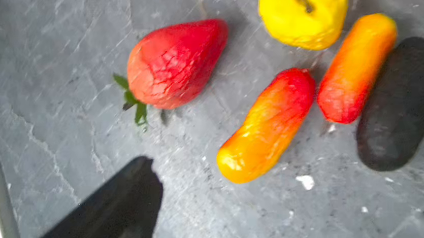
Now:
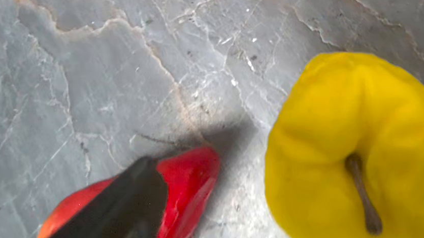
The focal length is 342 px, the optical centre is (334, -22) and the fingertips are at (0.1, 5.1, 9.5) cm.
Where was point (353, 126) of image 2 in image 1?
out of view
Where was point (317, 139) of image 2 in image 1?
out of view
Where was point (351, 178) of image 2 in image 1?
[299, 1]
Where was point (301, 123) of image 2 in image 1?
out of view
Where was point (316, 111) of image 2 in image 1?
out of view
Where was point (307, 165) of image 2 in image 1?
out of view
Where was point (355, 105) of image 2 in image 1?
out of view
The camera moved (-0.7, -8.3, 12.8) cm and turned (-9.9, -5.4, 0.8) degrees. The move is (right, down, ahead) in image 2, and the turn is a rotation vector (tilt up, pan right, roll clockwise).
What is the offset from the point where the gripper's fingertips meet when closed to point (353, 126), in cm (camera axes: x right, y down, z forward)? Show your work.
Match in image 1: out of view, so can't triangulate
Estimated depth ≈ 10.8 cm
Right of the camera ≈ 0.6 cm
Down from the camera ≈ 4.4 cm
Offset = (right, down, depth) − fingertips = (0.6, 4.4, 10.8) − (0.1, 5.1, 9.5) = (0.5, -0.7, 1.3) cm
Would the fingertips close on that exact spot? maybe
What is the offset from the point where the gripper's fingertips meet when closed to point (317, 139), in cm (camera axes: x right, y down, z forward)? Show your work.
Match in image 1: out of view, so can't triangulate
Estimated depth ≈ 10.7 cm
Right of the camera ≈ -0.5 cm
Down from the camera ≈ 4.7 cm
Offset = (right, down, depth) − fingertips = (-0.5, 4.7, 10.7) − (0.1, 5.1, 9.5) = (-0.6, -0.4, 1.2) cm
Would the fingertips close on that exact spot? maybe
